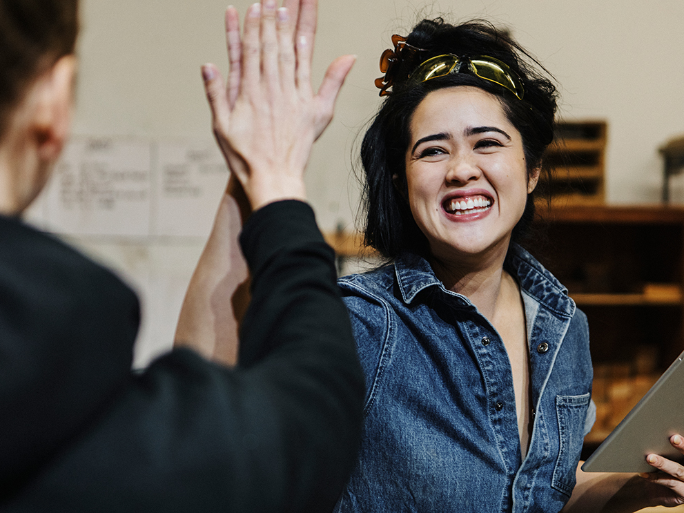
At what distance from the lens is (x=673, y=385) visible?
1083 mm

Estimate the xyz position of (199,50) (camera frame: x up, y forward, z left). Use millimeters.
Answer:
(1285, 3622, 888)

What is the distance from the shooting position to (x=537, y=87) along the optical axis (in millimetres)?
1375

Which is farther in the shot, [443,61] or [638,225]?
[638,225]

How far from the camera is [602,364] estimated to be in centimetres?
342

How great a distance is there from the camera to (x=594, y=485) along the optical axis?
1.32 meters

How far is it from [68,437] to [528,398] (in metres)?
1.09

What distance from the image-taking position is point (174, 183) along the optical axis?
3.67m

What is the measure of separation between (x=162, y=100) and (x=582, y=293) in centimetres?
276

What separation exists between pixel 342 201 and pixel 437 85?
2.35m

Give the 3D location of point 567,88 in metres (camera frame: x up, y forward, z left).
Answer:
(1.02, 3.48, -1.36)

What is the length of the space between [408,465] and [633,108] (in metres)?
3.17

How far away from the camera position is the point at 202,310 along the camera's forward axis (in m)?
0.74

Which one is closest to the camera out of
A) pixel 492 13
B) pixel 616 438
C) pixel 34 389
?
pixel 34 389

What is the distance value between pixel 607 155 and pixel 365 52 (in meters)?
1.61

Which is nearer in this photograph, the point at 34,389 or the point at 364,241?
the point at 34,389

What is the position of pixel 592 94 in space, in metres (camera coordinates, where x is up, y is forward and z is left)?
(0.99, 3.49, -1.52)

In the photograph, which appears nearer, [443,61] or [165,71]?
[443,61]

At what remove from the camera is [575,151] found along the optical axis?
311 cm

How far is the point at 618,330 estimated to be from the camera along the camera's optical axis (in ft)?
11.4

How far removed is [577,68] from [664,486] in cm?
289

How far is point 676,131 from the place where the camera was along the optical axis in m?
3.48

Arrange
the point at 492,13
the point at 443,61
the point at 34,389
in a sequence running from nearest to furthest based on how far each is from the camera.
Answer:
1. the point at 34,389
2. the point at 443,61
3. the point at 492,13
